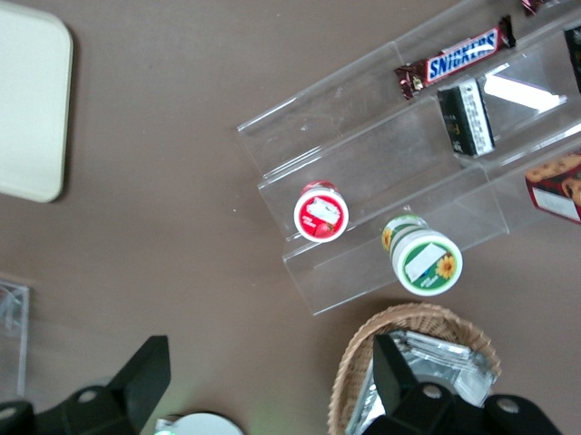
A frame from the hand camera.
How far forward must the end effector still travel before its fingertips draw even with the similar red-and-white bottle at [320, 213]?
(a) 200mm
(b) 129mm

a

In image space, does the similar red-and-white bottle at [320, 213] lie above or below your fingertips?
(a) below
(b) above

b

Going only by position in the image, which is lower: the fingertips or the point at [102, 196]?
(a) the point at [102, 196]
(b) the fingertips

b

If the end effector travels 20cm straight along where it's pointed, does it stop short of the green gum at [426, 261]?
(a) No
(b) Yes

a

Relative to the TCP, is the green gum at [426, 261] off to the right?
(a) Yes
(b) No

a

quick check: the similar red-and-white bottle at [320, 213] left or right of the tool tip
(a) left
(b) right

b

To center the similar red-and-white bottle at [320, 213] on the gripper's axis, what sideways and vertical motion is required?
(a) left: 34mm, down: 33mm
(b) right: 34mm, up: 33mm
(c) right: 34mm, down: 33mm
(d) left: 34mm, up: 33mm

b

